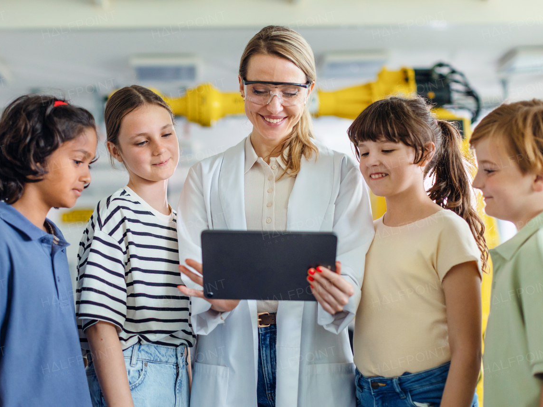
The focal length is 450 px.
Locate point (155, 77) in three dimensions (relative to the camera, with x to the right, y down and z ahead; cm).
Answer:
(-93, -102, 360)

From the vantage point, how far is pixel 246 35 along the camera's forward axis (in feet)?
10.2

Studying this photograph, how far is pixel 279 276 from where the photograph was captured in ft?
3.12

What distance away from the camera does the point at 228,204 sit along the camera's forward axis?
46.1 inches

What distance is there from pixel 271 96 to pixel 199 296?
0.54m

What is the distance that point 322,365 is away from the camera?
3.61 feet

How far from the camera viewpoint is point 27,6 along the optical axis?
2869mm

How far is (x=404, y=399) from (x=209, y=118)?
6.29ft

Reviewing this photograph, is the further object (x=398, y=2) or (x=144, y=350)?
(x=398, y=2)

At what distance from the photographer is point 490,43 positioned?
11.3 ft

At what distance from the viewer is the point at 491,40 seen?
3.39 meters

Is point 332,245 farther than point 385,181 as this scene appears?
No

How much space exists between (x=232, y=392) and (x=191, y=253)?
35cm

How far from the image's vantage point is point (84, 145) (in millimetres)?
1082

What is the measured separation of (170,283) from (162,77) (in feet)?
9.28

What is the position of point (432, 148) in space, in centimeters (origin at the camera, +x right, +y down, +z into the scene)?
(42, -14, 118)

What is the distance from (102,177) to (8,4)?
5.62ft

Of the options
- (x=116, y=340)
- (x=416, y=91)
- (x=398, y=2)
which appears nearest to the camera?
(x=116, y=340)

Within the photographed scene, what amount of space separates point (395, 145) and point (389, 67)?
293cm

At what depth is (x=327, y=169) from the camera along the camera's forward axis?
119 centimetres

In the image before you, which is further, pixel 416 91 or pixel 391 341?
pixel 416 91

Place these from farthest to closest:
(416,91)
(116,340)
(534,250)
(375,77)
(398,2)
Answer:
(375,77) → (398,2) → (416,91) → (116,340) → (534,250)

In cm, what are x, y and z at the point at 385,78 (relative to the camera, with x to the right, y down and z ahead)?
(63, -69, 250)
